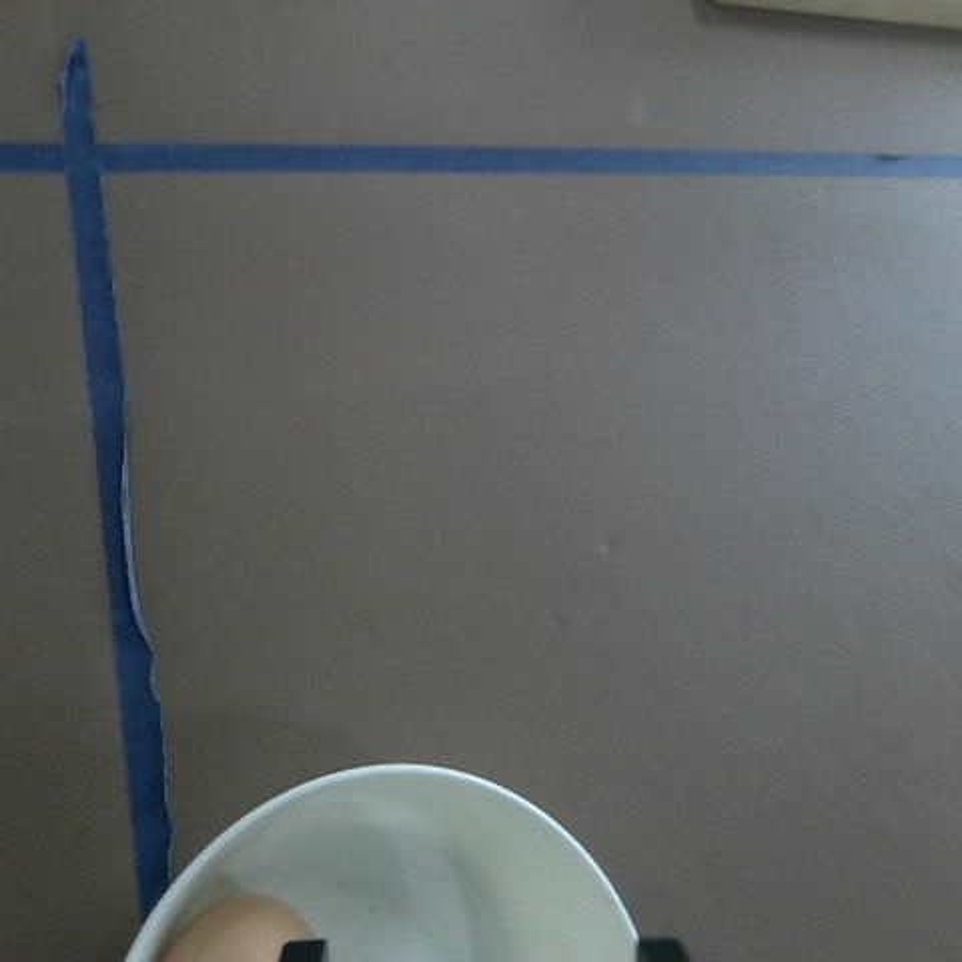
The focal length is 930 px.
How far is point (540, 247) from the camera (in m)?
0.313
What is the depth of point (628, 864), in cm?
26.7
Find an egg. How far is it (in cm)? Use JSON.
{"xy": [245, 926], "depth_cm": 21.2}
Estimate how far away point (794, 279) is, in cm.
34.0
